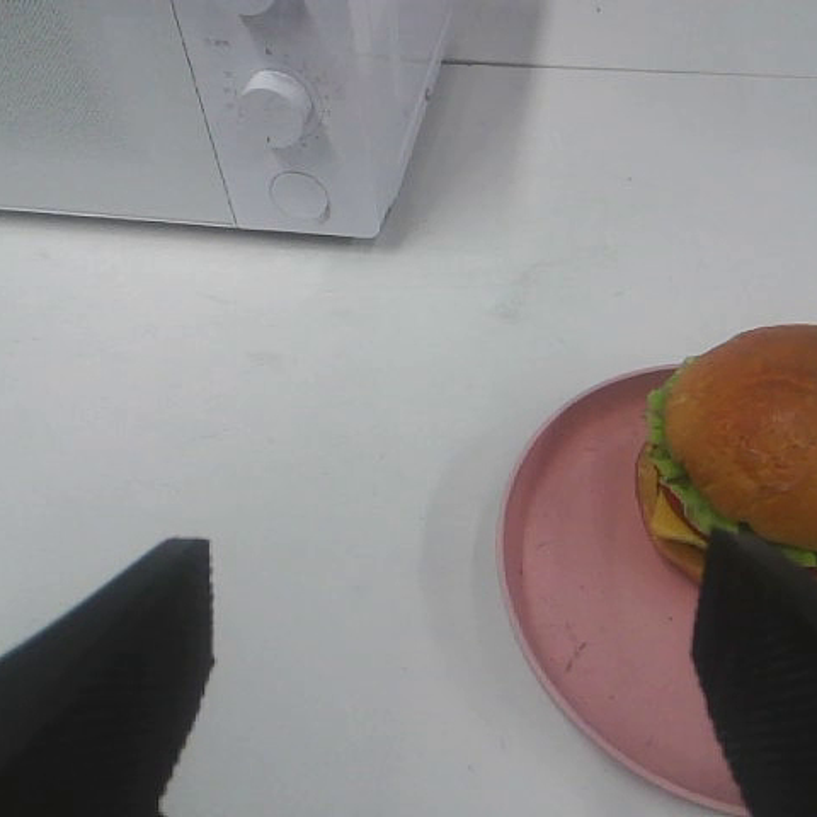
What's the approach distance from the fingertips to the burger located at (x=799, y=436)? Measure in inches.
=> 7.4 in
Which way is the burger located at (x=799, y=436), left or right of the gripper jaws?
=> Right
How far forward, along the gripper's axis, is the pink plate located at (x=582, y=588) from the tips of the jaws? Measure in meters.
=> 0.222 m
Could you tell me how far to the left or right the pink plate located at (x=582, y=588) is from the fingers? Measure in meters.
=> Right: 0.063 m
